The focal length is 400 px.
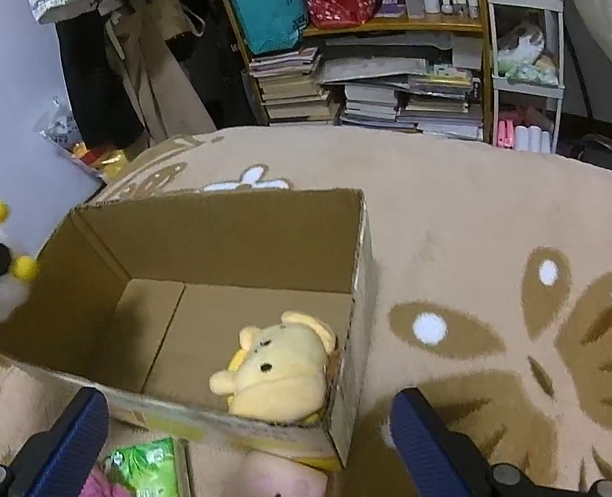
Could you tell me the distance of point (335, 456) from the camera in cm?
19.4

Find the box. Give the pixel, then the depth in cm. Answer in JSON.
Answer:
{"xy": [225, 237], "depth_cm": 29.5}

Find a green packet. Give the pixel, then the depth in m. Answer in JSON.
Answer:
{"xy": [150, 479], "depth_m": 0.217}

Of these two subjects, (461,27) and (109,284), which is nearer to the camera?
(109,284)

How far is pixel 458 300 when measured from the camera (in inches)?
12.04

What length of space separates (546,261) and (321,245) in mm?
208

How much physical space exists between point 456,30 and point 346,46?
1.048 ft

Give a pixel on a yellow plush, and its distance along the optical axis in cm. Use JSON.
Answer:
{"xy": [273, 370], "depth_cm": 21.6}

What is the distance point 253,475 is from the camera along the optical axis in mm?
195

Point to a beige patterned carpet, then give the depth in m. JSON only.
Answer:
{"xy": [543, 255], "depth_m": 0.318}

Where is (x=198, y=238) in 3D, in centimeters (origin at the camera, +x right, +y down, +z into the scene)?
(-8.3, -0.9, 30.2)

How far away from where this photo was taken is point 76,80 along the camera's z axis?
3.047 feet

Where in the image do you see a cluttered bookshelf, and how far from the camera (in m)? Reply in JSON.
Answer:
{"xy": [356, 3], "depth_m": 0.895}

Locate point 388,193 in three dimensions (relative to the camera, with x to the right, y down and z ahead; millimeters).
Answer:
(88, -59, 418)

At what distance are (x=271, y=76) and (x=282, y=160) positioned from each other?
700 millimetres

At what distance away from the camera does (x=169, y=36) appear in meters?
1.004

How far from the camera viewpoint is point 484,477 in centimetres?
7.0

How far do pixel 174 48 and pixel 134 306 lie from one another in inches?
38.29

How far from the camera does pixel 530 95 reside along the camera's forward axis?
0.996 metres

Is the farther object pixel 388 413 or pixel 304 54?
pixel 304 54

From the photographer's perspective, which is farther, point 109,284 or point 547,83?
point 547,83

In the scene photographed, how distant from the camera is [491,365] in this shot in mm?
260
